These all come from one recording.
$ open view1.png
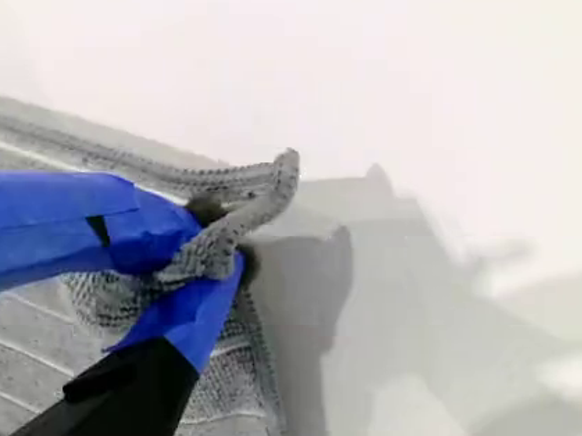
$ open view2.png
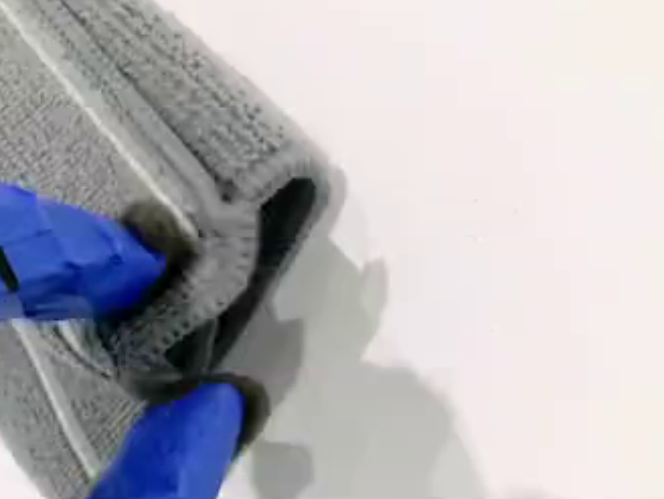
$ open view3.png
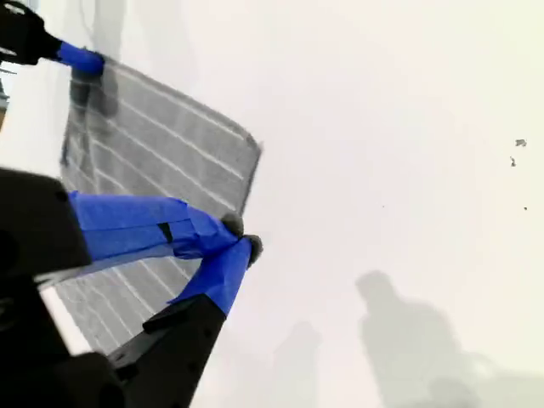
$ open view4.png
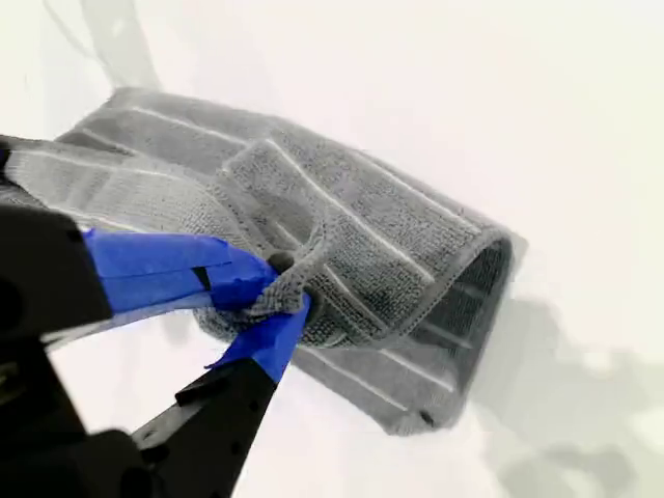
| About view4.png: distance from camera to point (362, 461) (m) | 0.255 |
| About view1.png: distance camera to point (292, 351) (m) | 0.198 |
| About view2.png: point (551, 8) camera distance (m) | 0.136 |
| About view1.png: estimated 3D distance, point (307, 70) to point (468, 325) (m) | 0.082 |
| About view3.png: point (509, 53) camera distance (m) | 0.175 |
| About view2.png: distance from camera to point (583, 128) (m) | 0.136 |
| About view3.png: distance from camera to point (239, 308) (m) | 0.301 |
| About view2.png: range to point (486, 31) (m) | 0.142 |
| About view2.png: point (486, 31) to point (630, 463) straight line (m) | 0.068 |
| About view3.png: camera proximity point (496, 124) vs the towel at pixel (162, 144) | point (496, 124) |
